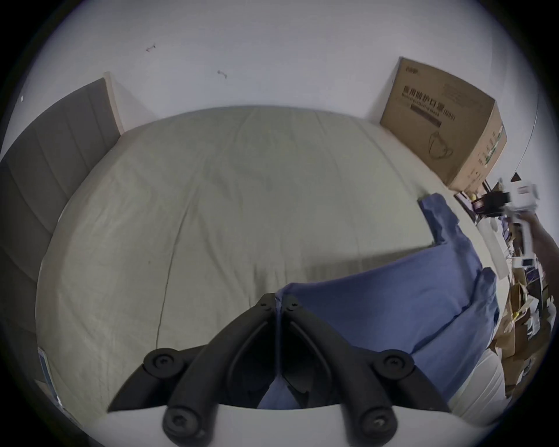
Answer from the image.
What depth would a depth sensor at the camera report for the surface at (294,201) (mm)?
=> approx. 276 millimeters
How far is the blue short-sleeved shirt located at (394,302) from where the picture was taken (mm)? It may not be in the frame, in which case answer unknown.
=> approx. 176 millimeters
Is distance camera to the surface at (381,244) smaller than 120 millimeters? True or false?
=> false
